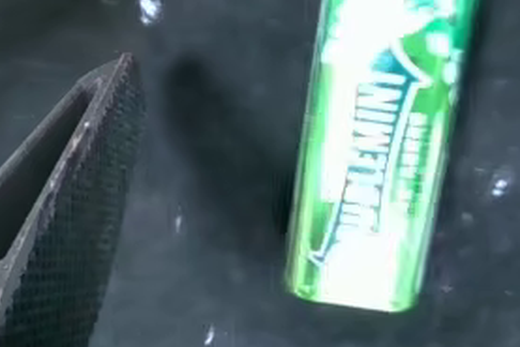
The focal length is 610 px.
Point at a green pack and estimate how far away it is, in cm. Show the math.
Pixel: (391, 109)
Opposite edges: (307, 98), (454, 121)
Span in the image = √((454 - 307)² + (121 - 98)²) = 149 px
Actual span ≈ 3.0 cm
Depth = focal length × actual span / span in the image = 610 × 3.0 / 149 = 12.3 cm
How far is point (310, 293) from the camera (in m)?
0.127
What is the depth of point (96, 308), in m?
0.098
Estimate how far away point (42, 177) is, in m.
0.093
